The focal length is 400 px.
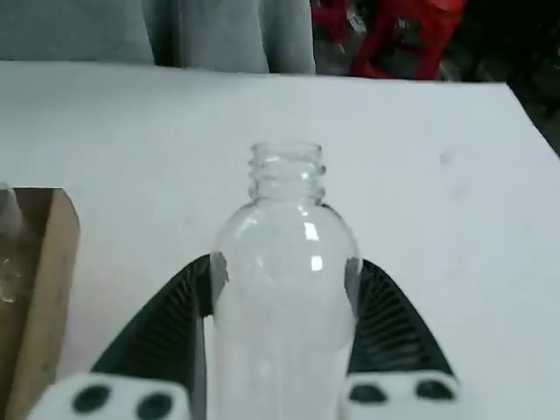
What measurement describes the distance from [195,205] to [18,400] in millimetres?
191

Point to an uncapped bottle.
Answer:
[286,223]

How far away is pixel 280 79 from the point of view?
0.48 m

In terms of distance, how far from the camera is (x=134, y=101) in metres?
0.41

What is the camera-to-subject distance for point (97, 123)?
0.39 meters

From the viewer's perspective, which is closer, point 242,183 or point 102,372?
point 102,372

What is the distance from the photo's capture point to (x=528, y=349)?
1.037 feet

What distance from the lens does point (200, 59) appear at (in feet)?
1.45

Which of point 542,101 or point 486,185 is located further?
point 542,101

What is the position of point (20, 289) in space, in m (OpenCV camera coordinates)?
(-0.166, 0.055, 0.260)

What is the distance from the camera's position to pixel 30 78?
403 mm

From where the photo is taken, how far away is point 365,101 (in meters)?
0.48

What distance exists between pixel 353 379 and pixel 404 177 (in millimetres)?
363

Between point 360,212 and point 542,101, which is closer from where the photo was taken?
point 360,212

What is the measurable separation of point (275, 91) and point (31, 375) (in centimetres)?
36.1

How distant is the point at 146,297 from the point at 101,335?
3.8cm

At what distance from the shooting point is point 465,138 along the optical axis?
0.47 metres

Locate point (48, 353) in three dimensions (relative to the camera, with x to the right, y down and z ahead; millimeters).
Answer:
(-133, 88, 234)
